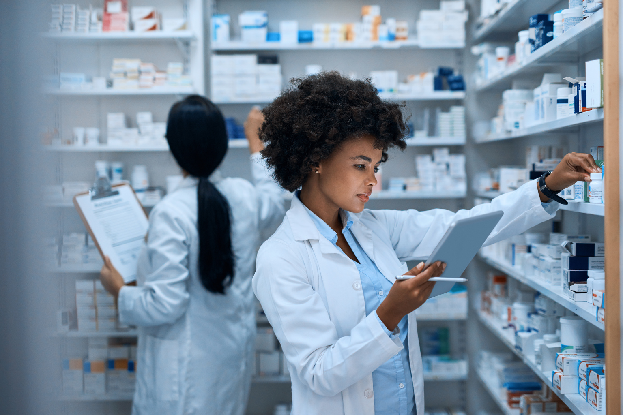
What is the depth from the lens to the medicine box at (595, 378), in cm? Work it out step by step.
Opposite edges: (599, 365), (599, 392)
Actual span across the view ≈ 9.1 cm
Apparent span = 392 - 365 = 27 px
Focal length ≈ 420 px
Depth = focal length * actual span / apparent span = 420 * 9.1 / 27 = 141.6 cm
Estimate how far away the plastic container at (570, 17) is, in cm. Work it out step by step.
Opposite edges: (565, 9), (565, 31)
Actual span across the view ≈ 8.3 cm
Apparent span = 31 - 9 = 22 px
Depth = focal length * actual span / apparent span = 420 * 8.3 / 22 = 158.5 cm
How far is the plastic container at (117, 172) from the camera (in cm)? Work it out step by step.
Opposite edges: (116, 161), (116, 183)
Actual span across the view ≈ 15.6 cm
Apparent span = 183 - 161 = 22 px
Depth = focal length * actual span / apparent span = 420 * 15.6 / 22 = 297.8 cm
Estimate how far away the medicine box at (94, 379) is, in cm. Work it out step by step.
Opposite edges: (94, 360), (94, 394)
Actual span across the view ≈ 22.8 cm
Apparent span = 394 - 360 = 34 px
Depth = focal length * actual span / apparent span = 420 * 22.8 / 34 = 281.6 cm
